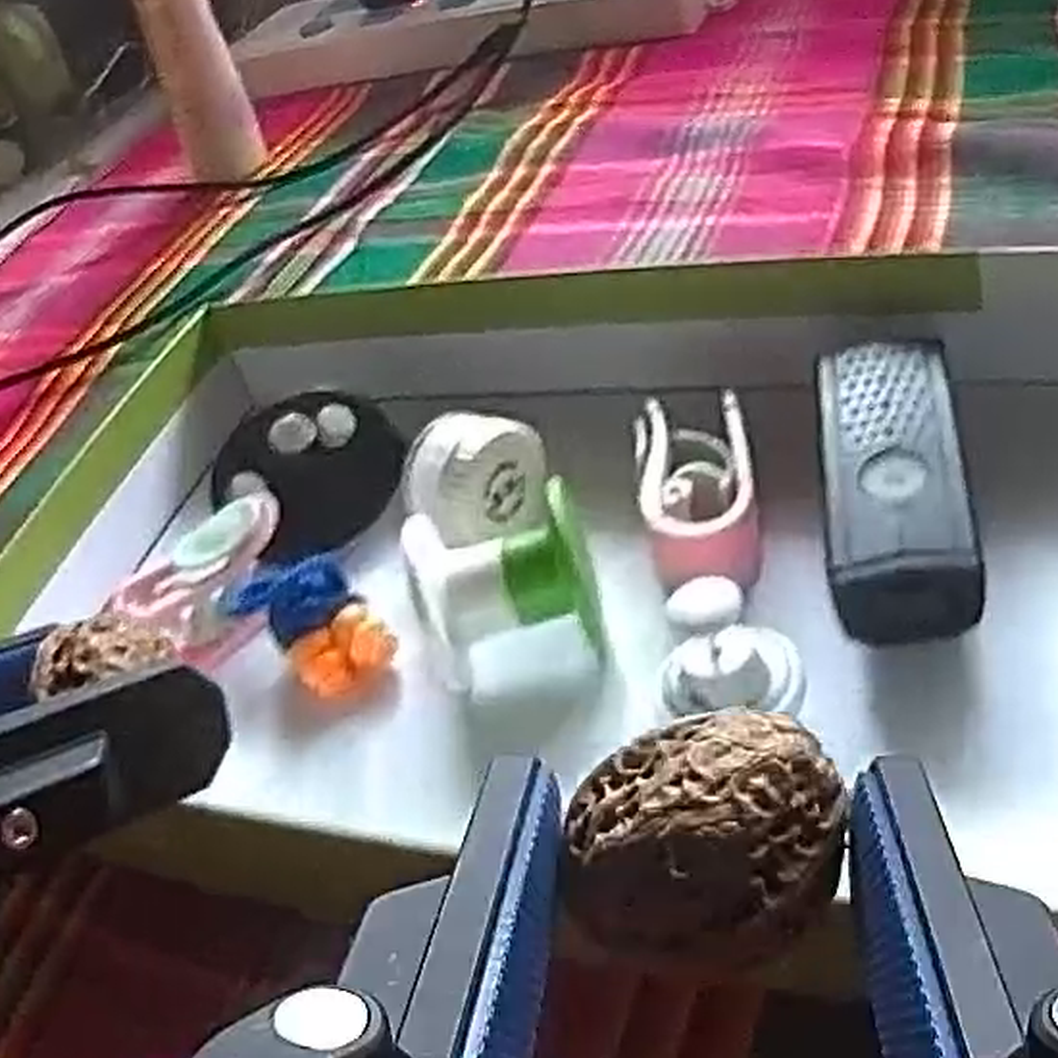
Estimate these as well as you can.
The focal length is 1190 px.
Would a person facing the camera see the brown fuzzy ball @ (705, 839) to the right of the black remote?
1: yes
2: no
1
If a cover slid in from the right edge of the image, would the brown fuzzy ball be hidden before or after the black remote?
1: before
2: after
2
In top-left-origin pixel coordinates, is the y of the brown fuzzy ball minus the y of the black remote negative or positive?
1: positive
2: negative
1
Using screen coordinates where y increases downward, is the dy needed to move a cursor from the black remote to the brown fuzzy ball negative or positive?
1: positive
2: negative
1
